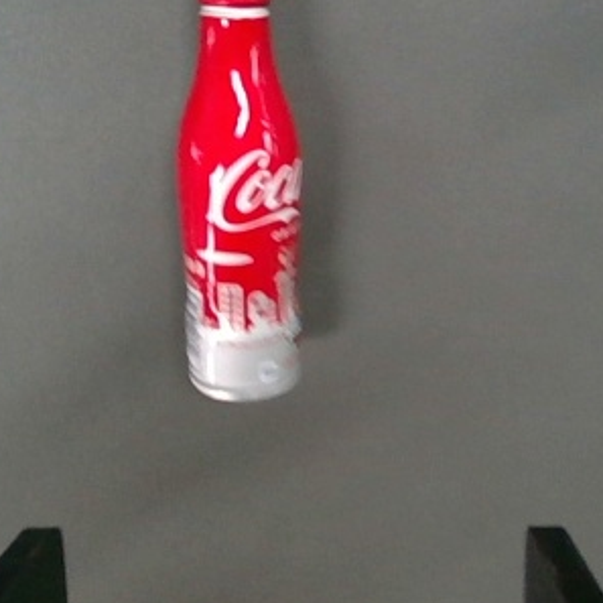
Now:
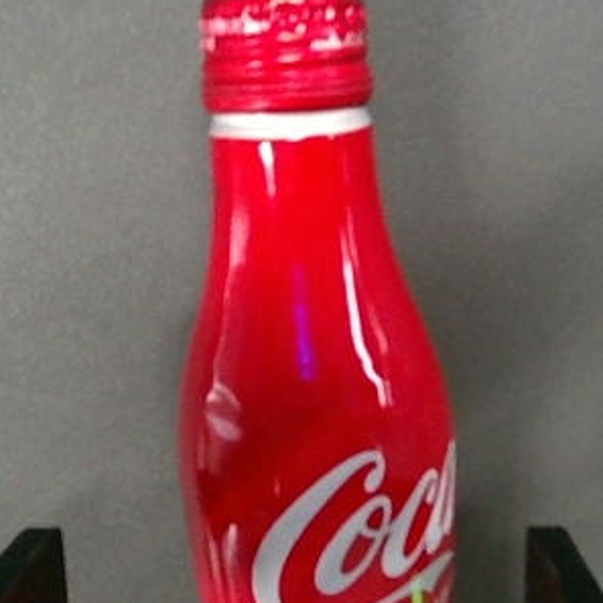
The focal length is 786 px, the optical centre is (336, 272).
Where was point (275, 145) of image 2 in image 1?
[228, 20]
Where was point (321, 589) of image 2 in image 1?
[239, 210]
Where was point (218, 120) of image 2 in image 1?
[204, 8]
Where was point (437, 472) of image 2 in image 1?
[291, 167]
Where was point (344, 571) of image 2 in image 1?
[249, 202]
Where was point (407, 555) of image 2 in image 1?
[276, 201]
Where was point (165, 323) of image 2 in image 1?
[164, 108]
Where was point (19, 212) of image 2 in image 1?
[95, 46]
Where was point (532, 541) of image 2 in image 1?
on the gripper
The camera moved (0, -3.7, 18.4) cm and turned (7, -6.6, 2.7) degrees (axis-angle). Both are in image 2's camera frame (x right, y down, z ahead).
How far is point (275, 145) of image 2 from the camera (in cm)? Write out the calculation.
Match in image 1: (228, 20)
Lens distortion: small
Corrected for the turn = (228, 20) rotated by (-7, 6.6, -2.7) degrees = (312, 127)
Parallax in x = 312 - 275 = 37 px
Pixels from centre = 312 - 336 = -24 px
Depth = (focal length × move right - pixels from centre × move ahead) / parallax = (786 × 0 - (-24) × 18.4) / 37 = (0 - (-441.6)) / 37 = 441.6 / 37 = 11.9 cm
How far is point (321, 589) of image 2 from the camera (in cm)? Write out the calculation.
Match in image 1: (239, 210)
Lens distortion: small
Corrected for the turn = (239, 210) rotated by (-7, 6.6, -2.7) degrees = (330, 309)
Parallax in y = 309 - 589 = -280 px
Pixels from centre = 309 - 272 = 37 px
Depth = (focal length × move down - pixels from centre × move ahead) / parallax = (786 × (-3.7) - 37 × 18.4) / (-280) = (-2908.2 - 680.8) / (-280) = -3589 / (-280) = 12.8 cm
